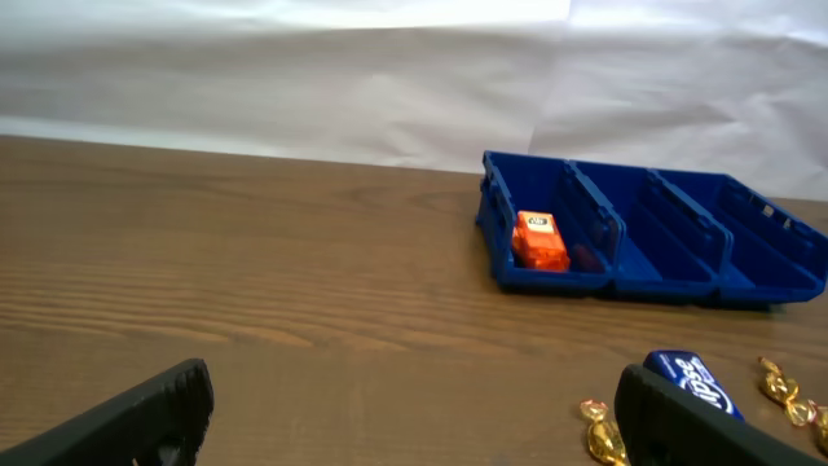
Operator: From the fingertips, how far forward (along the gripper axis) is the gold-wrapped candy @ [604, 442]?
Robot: 11.4 cm
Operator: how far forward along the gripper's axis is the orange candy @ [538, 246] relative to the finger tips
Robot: 27.9 cm
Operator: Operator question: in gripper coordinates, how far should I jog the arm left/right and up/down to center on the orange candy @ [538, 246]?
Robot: Right: 10.6 cm and down: 10.9 cm
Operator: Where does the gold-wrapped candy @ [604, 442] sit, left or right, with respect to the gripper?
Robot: Right
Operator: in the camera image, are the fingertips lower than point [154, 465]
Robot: No
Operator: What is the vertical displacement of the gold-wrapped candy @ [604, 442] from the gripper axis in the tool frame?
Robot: Down: 16.1 cm
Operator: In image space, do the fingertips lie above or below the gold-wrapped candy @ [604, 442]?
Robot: Above
